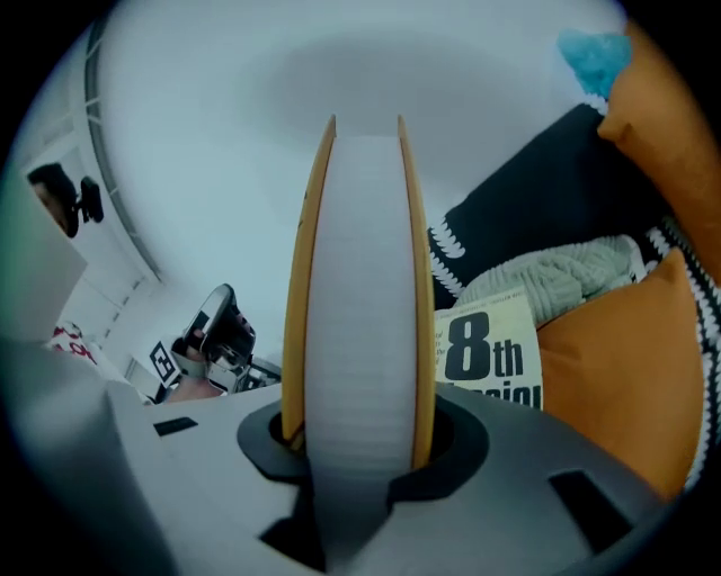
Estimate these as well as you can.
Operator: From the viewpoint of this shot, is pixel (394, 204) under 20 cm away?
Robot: yes
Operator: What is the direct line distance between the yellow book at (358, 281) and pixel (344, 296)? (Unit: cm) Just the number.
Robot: 0.8
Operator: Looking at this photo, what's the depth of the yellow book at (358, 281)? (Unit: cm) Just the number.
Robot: 6.5
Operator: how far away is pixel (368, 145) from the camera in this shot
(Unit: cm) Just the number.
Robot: 8.6
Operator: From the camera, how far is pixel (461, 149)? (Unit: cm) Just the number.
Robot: 25.7
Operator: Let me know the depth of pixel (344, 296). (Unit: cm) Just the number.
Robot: 6.4
